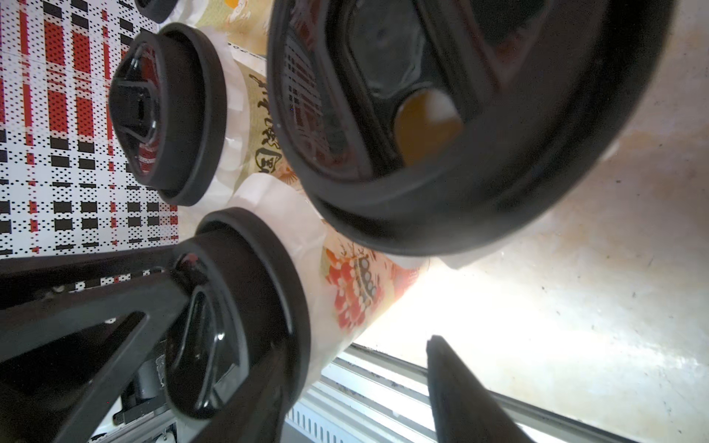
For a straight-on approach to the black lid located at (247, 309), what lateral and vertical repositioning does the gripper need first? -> Adjust 3.8 cm left and 2.3 cm up.
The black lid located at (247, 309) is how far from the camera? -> 8.6 cm or so.
